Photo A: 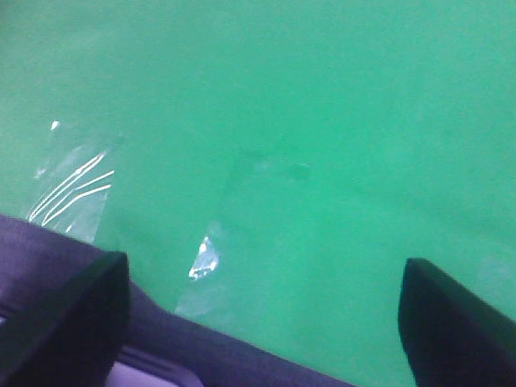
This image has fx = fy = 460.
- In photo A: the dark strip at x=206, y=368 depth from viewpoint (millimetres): 335
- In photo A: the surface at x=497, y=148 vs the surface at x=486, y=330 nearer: surface at x=486, y=330
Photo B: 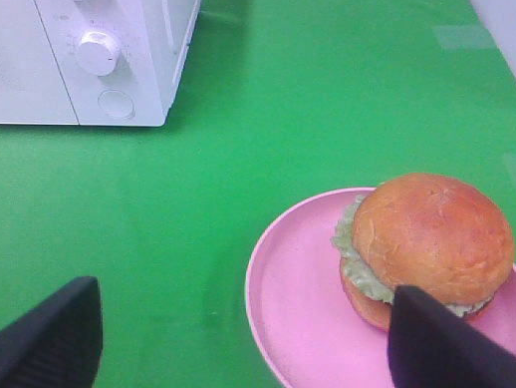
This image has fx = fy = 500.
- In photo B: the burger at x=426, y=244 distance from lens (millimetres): 329
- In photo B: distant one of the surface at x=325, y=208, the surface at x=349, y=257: surface at x=325, y=208
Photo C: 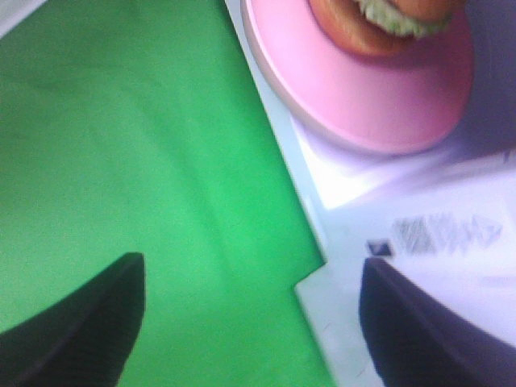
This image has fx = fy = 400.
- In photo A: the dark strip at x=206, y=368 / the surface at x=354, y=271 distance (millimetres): 125
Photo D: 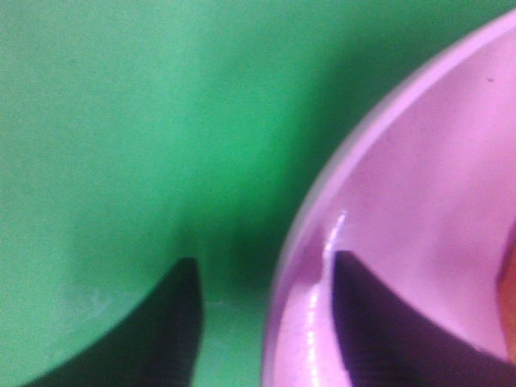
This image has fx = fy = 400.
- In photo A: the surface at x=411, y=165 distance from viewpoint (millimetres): 337
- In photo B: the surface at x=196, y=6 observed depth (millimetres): 691
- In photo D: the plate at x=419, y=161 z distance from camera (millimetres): 111
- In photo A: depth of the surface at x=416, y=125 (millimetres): 341
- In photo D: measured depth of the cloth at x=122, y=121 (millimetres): 107
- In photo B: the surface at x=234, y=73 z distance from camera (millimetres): 616
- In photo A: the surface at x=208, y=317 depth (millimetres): 330
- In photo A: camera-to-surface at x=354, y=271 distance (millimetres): 327
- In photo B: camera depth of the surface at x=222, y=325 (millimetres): 392
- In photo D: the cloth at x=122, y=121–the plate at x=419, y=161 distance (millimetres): 81
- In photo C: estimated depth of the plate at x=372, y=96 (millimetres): 304
